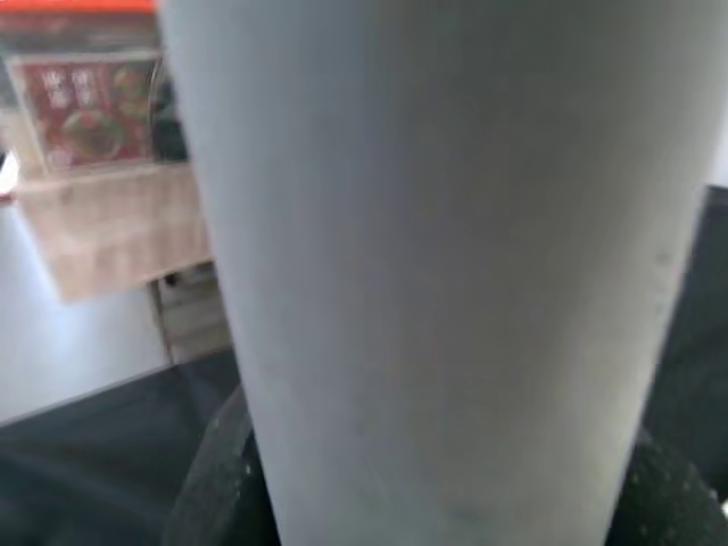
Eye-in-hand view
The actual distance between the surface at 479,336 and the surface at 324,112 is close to 25 millimetres.
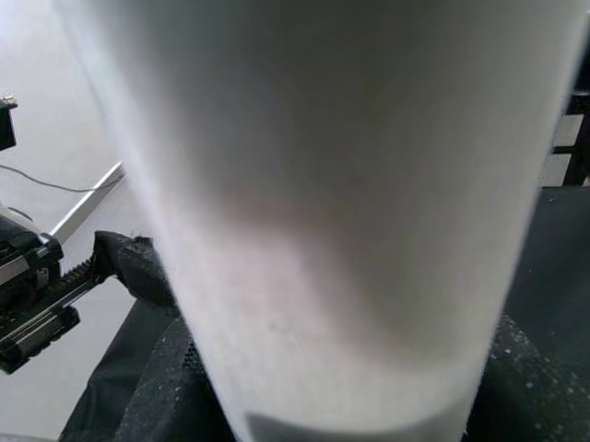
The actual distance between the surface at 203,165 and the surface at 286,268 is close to 17 millimetres.
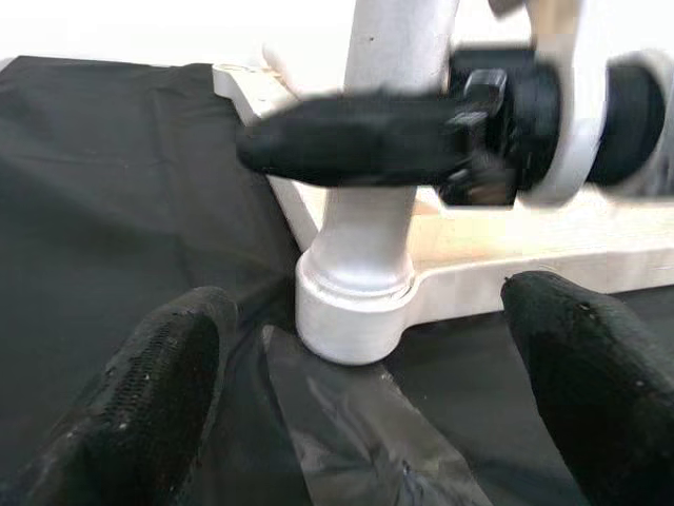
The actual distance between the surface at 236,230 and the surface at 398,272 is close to 130 millimetres.
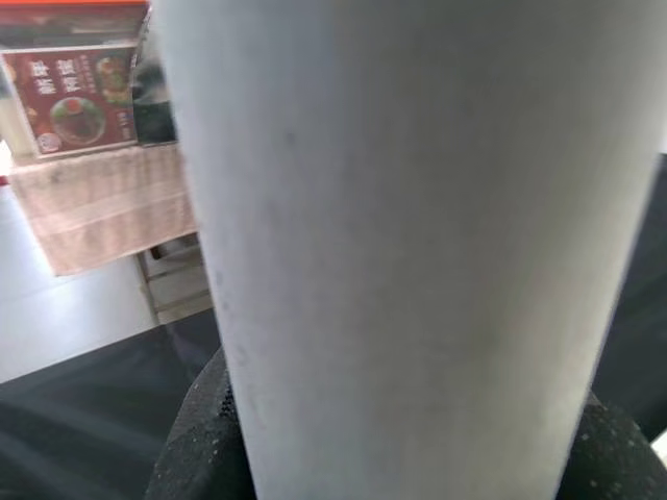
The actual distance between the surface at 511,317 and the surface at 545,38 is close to 29 millimetres.
